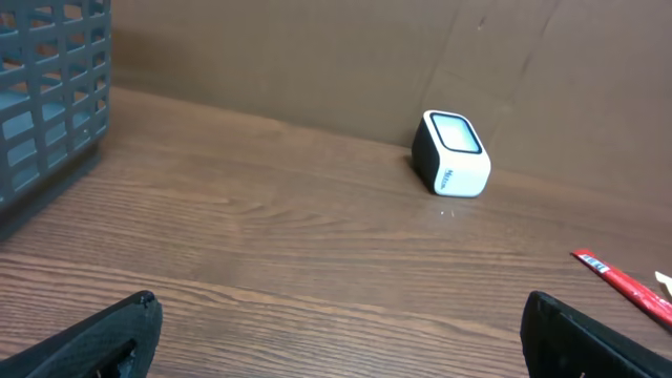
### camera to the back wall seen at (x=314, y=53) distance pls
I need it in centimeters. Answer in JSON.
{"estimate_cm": 55.4}

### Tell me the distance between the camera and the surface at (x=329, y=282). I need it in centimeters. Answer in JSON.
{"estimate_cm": 31.3}

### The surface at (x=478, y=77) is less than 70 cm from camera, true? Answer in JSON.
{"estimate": true}

